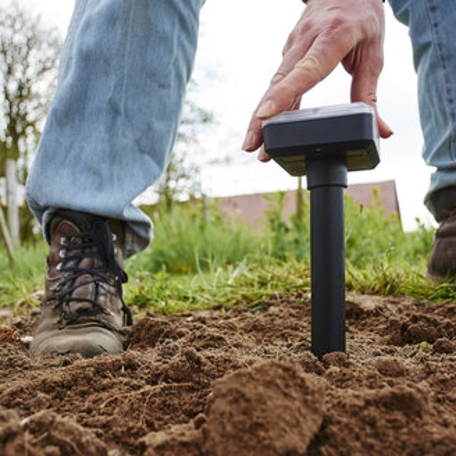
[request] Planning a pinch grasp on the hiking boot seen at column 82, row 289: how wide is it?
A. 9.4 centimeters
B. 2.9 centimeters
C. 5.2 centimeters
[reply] A
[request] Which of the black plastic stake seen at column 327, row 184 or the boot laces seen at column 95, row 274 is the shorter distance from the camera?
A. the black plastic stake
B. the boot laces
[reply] A
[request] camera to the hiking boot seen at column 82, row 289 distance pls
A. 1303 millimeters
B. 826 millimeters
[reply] B
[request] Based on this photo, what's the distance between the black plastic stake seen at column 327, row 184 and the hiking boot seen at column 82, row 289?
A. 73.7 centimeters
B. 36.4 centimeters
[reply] B
